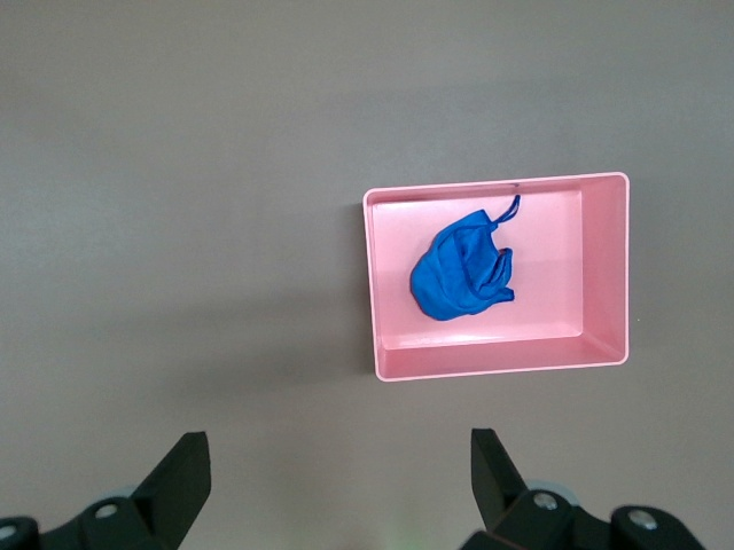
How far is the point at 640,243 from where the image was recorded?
63.1 cm

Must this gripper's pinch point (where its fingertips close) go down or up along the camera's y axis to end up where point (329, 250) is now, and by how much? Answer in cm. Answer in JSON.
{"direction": "up", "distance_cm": 9.8}

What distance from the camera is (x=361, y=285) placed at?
0.64 m

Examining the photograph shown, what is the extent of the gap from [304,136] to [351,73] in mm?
106

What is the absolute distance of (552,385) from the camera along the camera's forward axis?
0.66m

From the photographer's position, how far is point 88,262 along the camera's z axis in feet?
2.10

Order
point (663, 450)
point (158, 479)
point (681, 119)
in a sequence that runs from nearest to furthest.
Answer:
point (158, 479) < point (681, 119) < point (663, 450)

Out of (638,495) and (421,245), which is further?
(638,495)

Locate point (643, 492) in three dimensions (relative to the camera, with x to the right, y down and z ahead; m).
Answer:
(0.427, 0.336, 0.685)

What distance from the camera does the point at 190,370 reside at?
66.1 cm

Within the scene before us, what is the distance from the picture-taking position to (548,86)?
60.3cm

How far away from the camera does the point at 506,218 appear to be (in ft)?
2.04

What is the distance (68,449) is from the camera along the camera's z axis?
67.9cm

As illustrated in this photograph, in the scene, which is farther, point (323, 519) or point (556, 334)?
point (323, 519)

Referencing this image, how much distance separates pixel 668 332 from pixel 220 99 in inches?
28.54

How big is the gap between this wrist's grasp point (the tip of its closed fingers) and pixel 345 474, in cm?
57.5

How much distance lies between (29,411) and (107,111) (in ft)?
1.53

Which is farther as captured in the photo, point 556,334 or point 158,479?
point 556,334

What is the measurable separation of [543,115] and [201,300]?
55.0 centimetres

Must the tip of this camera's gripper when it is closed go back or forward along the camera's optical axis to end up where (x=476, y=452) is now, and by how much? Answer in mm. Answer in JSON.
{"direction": "back", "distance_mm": 23}

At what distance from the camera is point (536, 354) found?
0.60 m

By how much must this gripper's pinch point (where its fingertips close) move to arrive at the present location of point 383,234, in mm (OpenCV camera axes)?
(30, -120, 468)

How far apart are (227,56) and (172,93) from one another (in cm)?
9.1

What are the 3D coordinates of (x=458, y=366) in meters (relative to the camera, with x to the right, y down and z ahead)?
(0.116, 0.118, 0.586)

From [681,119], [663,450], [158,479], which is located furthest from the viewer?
[663,450]

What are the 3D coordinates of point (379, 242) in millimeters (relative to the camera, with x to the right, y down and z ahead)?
(13, -49, 633)

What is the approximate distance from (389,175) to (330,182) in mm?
82
